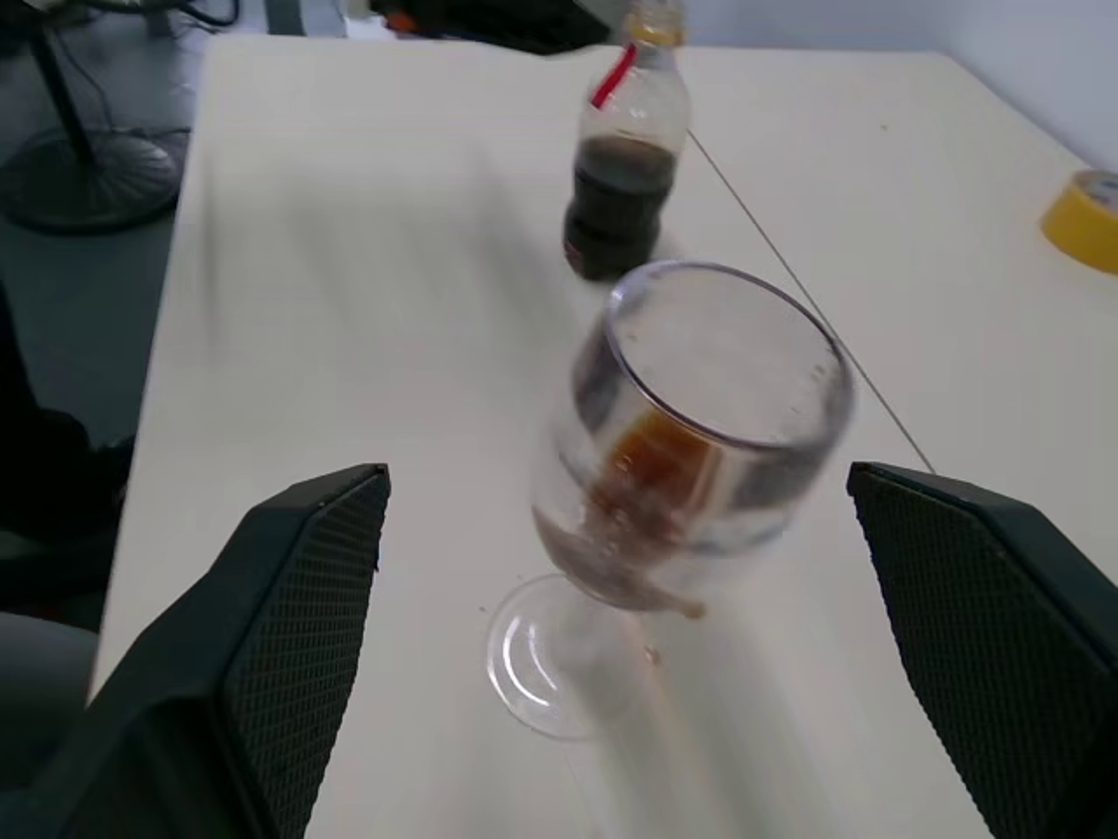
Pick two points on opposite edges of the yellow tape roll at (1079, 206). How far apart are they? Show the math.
Physical span ≈ 6.8 cm
Opposite edges: (1079, 173), (1079, 261)
Span in the image = 261 - 173 = 88 px
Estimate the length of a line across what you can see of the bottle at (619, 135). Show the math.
Physical span ≈ 5.7 cm
Opposite edges: (580, 126), (680, 151)
Span in the image = √((680 - 580)² + (151 - 126)²) = 103 px
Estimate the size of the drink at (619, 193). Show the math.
Physical span ≈ 8.5 cm
Opposite edges: (606, 278), (629, 138)
Span in the image = √((629 - 606)² + (278 - 138)²) = 142 px
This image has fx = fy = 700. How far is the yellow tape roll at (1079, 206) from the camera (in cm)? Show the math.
Distance = focal length × physical span / span in the image = 700 × 6.8 / 88 = 54.1 cm
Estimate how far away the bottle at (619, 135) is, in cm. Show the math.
Distance = focal length × physical span / span in the image = 700 × 5.7 / 103 = 38.7 cm
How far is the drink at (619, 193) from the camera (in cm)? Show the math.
Distance = focal length × physical span / span in the image = 700 × 8.5 / 142 = 41.9 cm
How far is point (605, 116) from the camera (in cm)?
36.8
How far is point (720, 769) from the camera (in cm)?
26.1
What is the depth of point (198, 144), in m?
0.476
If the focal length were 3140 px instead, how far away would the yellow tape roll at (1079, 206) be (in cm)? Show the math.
Distance = focal length × physical span / span in the image = 3140 × 6.8 / 88 = 242.6 cm
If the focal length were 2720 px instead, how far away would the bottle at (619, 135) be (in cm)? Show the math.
Distance = focal length × physical span / span in the image = 2720 × 5.7 / 103 = 150.5 cm
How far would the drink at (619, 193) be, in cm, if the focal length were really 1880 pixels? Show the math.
Distance = focal length × physical span / span in the image = 1880 × 8.5 / 142 = 112.5 cm
